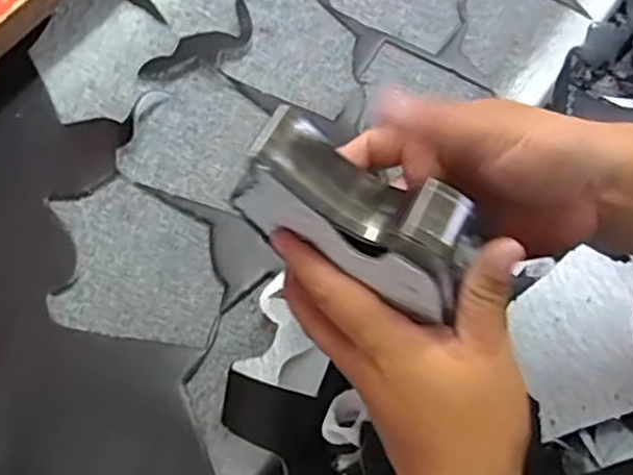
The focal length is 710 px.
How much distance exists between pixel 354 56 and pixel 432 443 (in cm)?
34.0

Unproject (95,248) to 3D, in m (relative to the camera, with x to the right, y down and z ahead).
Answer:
(-0.151, 0.007, 0.490)

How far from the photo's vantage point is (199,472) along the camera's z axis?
0.421 metres

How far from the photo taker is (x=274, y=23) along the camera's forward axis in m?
0.569

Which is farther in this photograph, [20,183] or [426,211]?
[20,183]

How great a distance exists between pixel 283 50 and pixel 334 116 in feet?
0.246

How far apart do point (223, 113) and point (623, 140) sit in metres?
0.300

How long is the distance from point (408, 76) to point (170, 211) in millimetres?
206

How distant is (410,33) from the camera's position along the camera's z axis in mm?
559

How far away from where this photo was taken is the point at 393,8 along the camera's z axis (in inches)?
22.54

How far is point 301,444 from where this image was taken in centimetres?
40.2

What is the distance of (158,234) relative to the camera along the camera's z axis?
0.492 metres

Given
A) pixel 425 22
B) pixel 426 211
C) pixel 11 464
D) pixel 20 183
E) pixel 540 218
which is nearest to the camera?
pixel 426 211

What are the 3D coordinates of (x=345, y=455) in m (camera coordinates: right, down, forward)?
(0.016, 0.124, 0.402)

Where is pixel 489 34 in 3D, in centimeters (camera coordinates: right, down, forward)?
(13.7, -16.0, 55.5)

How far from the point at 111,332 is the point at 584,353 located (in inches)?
11.88

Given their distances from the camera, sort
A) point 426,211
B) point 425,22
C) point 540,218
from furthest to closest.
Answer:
point 425,22
point 540,218
point 426,211

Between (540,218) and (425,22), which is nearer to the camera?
(540,218)

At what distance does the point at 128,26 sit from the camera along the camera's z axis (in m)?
0.572

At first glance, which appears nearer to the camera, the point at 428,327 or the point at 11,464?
the point at 428,327

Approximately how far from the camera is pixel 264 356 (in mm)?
441

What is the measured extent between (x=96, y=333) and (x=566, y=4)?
43.6 cm

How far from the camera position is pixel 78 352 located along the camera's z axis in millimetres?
457
